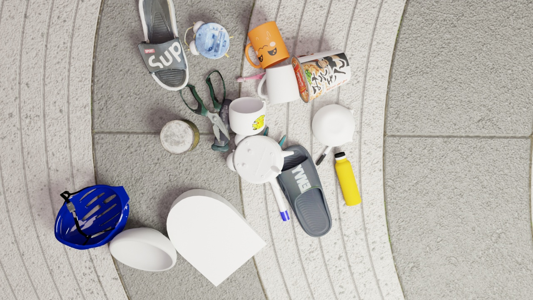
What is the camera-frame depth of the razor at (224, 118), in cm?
102.1
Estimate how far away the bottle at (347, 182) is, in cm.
103.4
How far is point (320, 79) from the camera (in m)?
0.91
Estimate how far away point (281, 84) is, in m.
0.95
